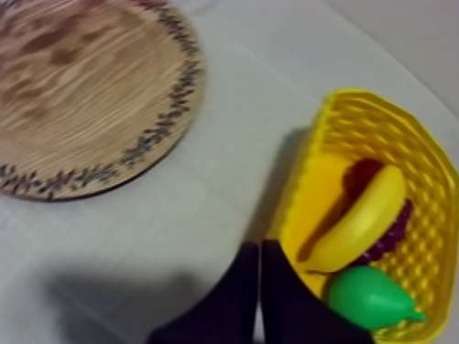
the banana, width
1.4 inches
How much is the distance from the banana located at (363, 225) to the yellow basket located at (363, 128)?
4.4 inches
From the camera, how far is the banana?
11.8 inches
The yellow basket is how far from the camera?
14.3 inches
